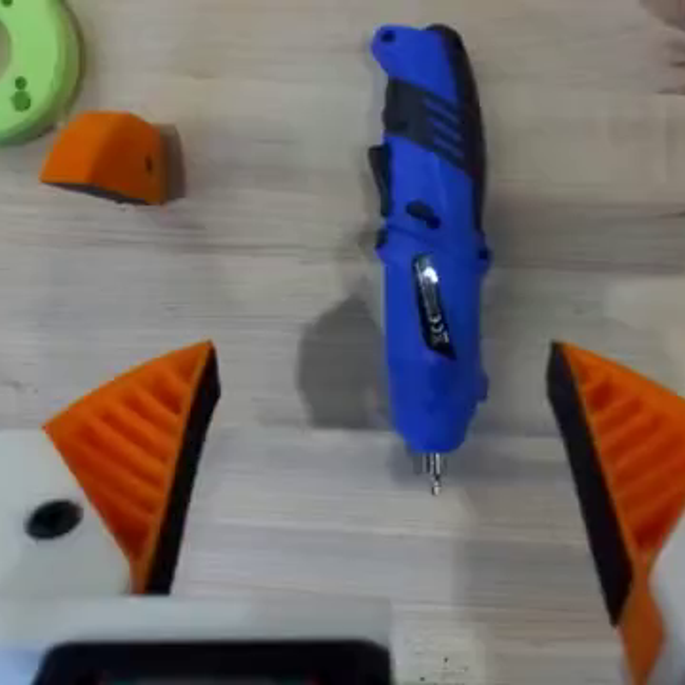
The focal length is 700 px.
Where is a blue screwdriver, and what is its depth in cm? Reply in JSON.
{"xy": [429, 240], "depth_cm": 32.0}
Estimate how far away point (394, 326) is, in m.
0.329
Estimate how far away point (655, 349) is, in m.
0.362
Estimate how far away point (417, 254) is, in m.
0.321
